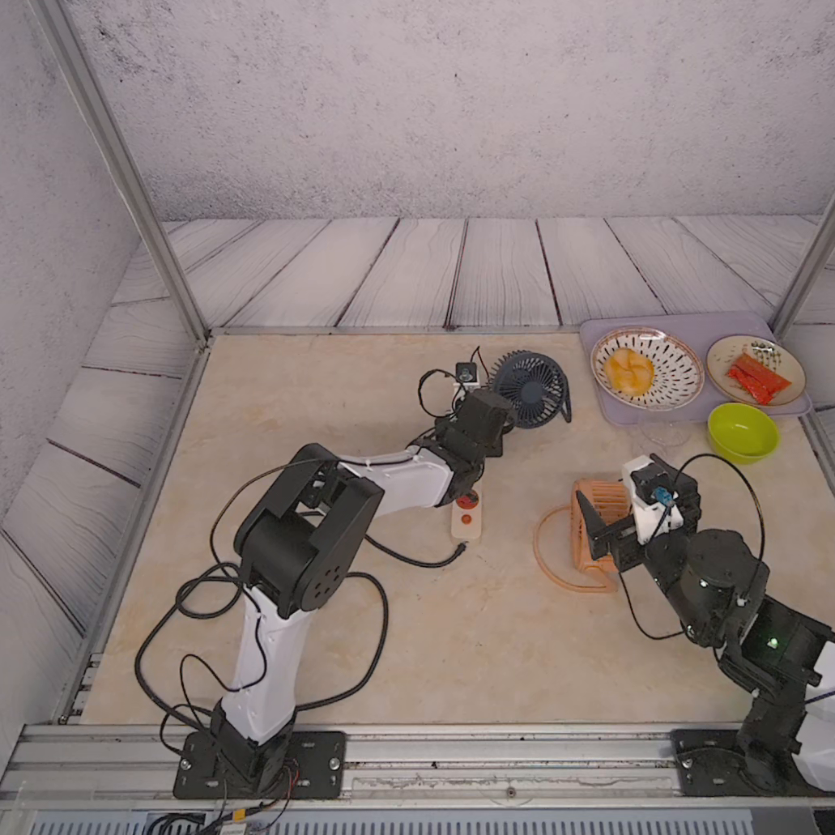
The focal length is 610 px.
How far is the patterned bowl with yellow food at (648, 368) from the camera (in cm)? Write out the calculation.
Physical span ≈ 20.4 cm
Edges: (592, 355), (704, 381)
Apparent span = sqrt((704 - 592)^2 + (381 - 355)^2) = 115 px
Depth = focal length * physical span / apparent span = 610 * 20.4 / 115 = 108.2 cm
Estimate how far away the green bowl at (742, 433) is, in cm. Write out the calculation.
Physical span ≈ 12.4 cm
Edges: (707, 433), (778, 433)
Apparent span = 778 - 707 = 71 px
Depth = focal length * physical span / apparent span = 610 * 12.4 / 71 = 106.5 cm
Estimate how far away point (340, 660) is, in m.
0.833
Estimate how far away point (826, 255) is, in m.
1.101
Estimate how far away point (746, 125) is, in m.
0.949
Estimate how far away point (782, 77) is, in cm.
89.6
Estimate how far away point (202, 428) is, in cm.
109.6
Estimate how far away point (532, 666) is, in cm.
82.5
